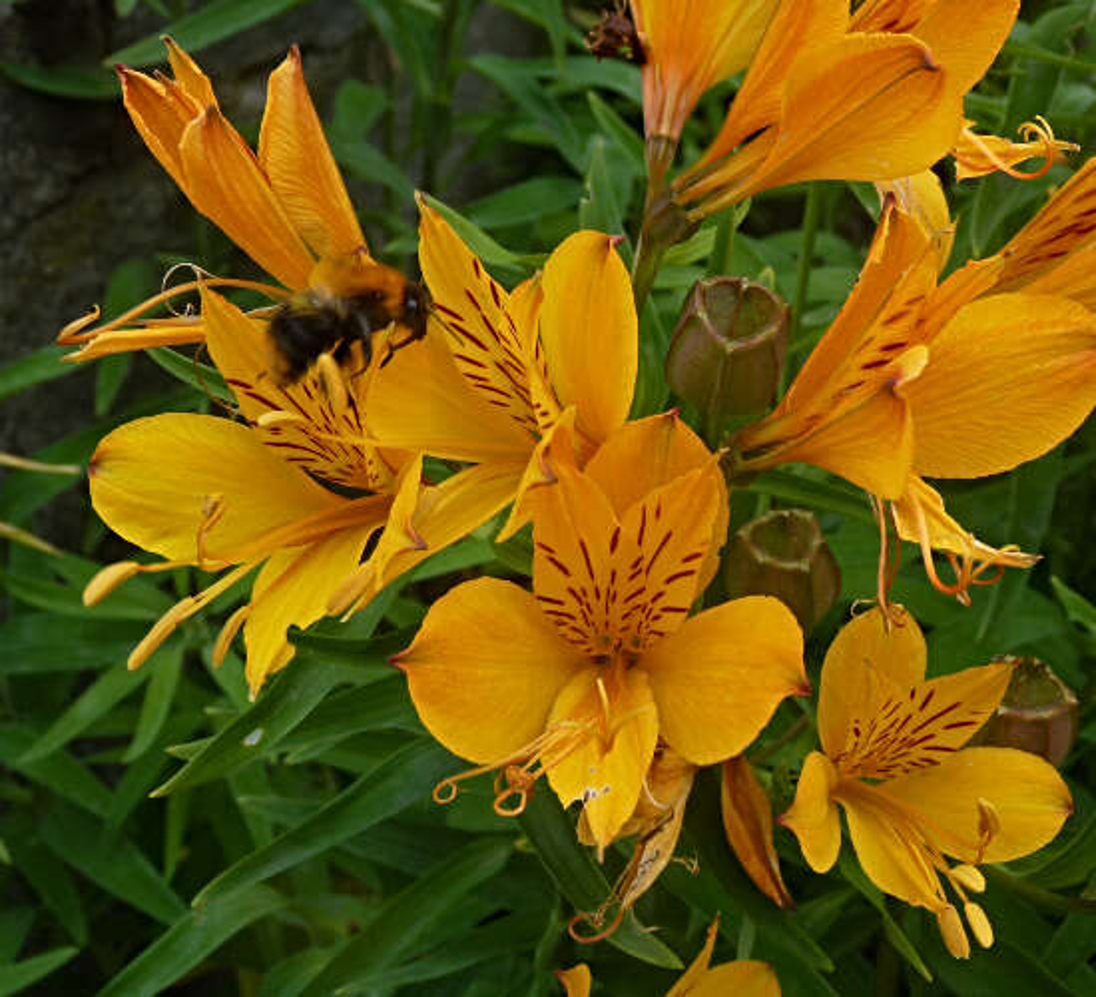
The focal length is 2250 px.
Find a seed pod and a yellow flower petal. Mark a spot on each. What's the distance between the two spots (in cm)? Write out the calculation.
Seed pod: at (728, 347), depth ~ 26.3 cm
Yellow flower petal: at (192, 475), depth ~ 27.5 cm
Gap in the image plane ~ 6.6 cm
Depth gap = 27.5 - 26.3 = 1.2 cm
Straight-line distance = sqrt(gap in the image plane**2 + depth gap**2) = sqrt(6.6**2 + 1.2**2) = 6.7 cm
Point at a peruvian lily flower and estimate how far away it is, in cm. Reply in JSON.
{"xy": [604, 639], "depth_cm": 26.3}
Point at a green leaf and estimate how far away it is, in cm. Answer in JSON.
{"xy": [341, 816], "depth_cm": 30.7}
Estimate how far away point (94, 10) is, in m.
0.480
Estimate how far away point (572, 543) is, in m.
0.251
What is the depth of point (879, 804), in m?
0.283
